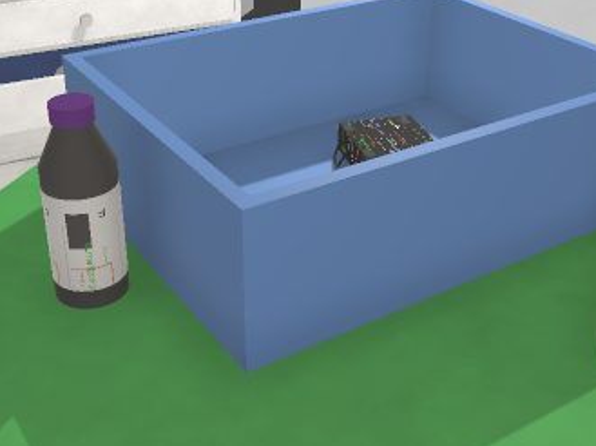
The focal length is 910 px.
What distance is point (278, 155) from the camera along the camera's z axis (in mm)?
848

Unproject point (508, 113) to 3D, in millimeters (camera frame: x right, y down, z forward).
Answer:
(204, -107, 873)

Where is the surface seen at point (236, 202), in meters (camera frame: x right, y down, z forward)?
(-0.036, -0.012, 0.534)

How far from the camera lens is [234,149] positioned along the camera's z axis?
0.858 m

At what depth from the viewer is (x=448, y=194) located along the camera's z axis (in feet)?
2.035

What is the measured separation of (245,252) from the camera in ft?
1.778

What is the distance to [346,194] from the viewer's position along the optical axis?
567 millimetres

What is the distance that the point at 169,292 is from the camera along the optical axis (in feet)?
2.178

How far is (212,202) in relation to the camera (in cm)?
55.9

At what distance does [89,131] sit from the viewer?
0.597 meters

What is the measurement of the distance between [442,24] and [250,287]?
46.9 cm

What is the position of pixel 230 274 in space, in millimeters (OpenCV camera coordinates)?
(-41, 32, 566)

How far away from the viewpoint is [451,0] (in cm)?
89.5
